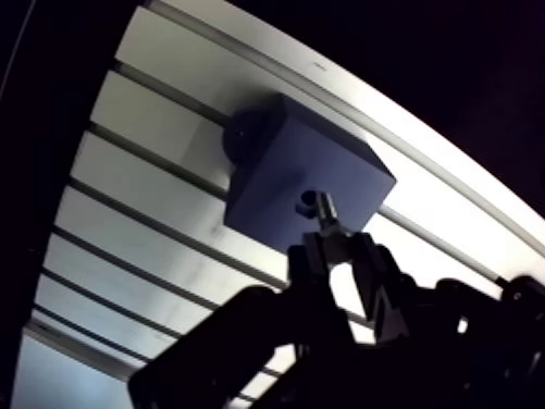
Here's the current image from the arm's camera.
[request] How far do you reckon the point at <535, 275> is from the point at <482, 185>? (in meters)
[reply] Straight line: 0.136 meters.
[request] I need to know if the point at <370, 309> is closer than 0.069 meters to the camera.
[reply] No
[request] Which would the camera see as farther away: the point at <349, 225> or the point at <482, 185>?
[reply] Looks like the point at <482, 185>.
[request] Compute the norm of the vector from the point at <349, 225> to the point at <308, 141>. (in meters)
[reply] My estimate is 0.058 meters.
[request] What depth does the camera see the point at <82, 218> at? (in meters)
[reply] The camera is 0.316 meters from the point at <82, 218>.
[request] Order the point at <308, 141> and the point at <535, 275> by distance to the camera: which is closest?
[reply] Closer: the point at <308, 141>
